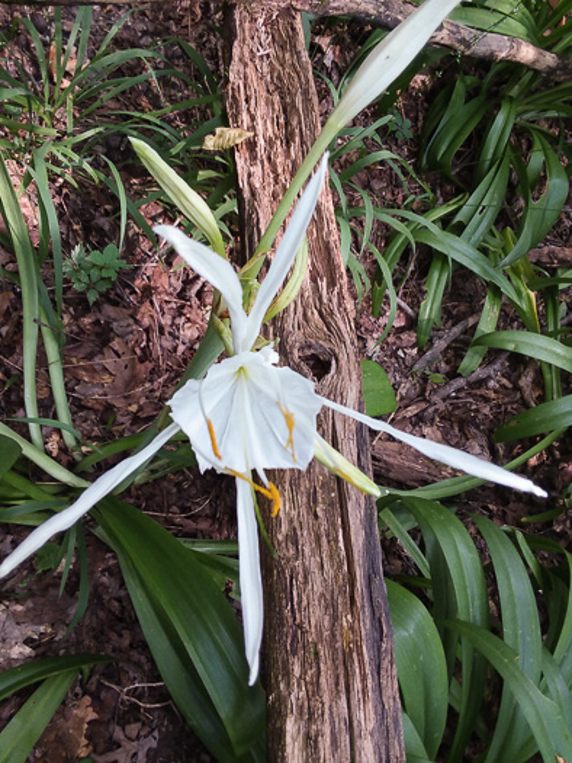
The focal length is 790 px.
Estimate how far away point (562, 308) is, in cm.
86.4
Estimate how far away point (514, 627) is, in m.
0.598
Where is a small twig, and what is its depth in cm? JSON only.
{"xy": [471, 378], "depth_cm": 81.1}
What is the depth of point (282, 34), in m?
0.612
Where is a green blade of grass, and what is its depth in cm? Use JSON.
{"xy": [188, 632], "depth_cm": 51.4}
